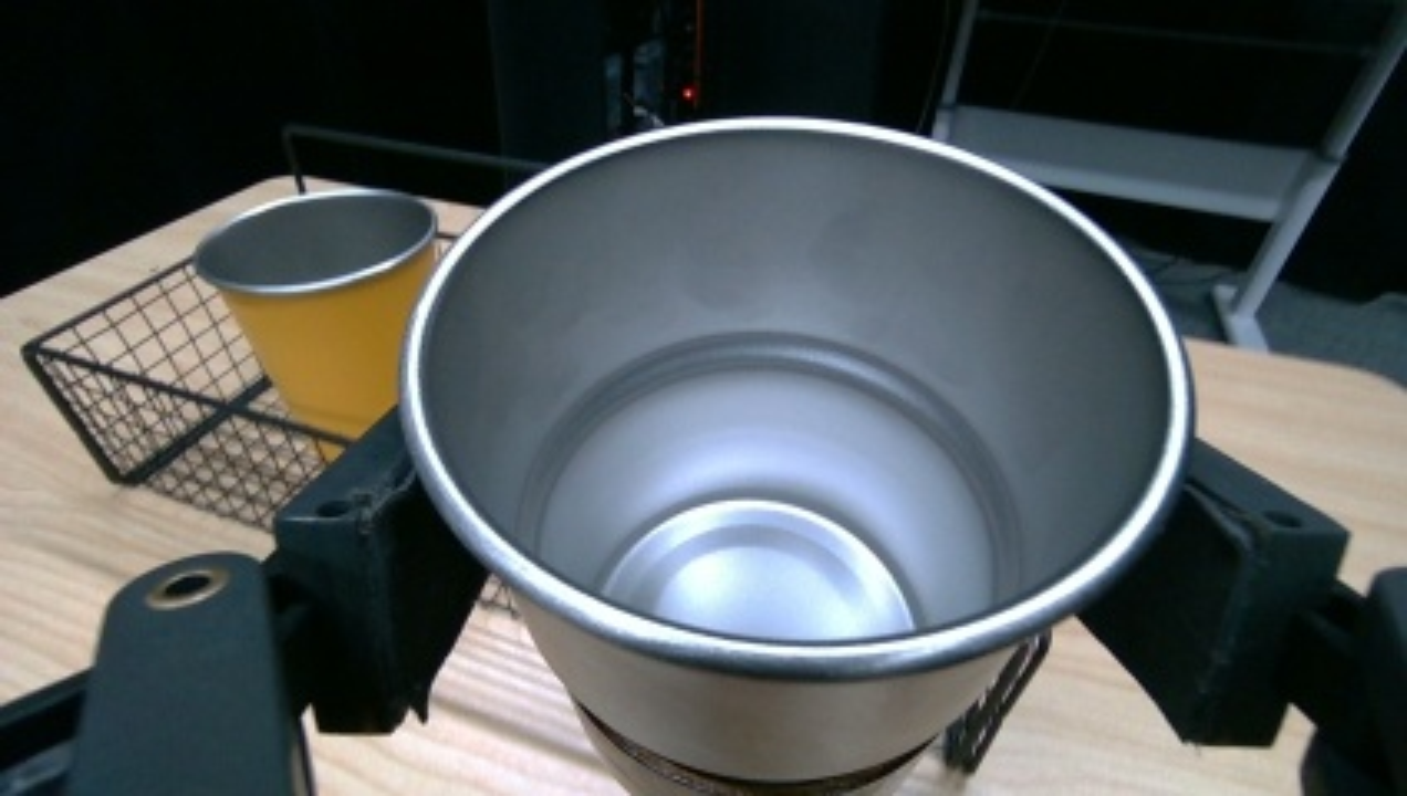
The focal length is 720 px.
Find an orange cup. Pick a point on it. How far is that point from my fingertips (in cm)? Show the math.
Where the fingertips would meet: pixel (759, 439), depth ≈ 11.2 cm
Orange cup: pixel (330, 300), depth ≈ 24.5 cm
Forward = object depth − fingertip depth = 24.5 − 11.2 = 13.3 cm
Right of the fingertips ≈ -13.6 cm
Down from the fingertips ≈ -4.0 cm
Distance = √(forward² + right² + down²) = √(13.3² + (-13.6)² + (-4.0)²) = 19.4 cm
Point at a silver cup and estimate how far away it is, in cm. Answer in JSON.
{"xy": [798, 449], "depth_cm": 12.2}
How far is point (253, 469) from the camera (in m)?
0.332
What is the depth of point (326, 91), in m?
1.444
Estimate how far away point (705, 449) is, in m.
0.121
